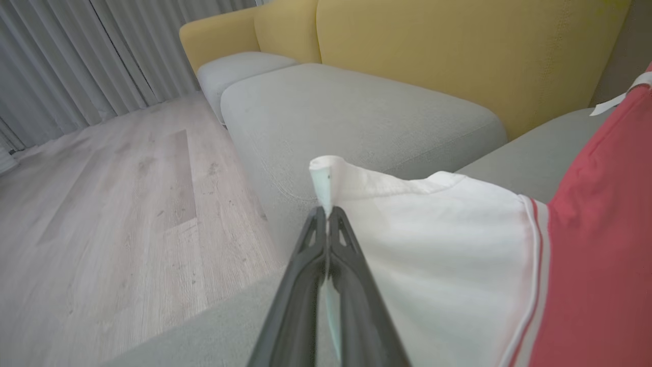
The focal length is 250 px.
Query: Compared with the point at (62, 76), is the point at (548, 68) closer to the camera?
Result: Yep
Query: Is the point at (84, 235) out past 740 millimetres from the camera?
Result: Yep
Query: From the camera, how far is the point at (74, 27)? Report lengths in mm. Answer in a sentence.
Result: Measured from the camera, the point at (74, 27) is 2170 millimetres away.
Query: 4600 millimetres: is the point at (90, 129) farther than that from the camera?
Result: Nope
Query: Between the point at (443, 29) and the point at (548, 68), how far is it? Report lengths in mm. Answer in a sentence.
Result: The Euclidean distance from the point at (548, 68) to the point at (443, 29) measures 282 millimetres.
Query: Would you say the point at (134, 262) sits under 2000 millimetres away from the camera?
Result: Yep
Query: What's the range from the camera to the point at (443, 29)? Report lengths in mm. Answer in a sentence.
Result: The camera sees the point at (443, 29) at a depth of 665 millimetres.
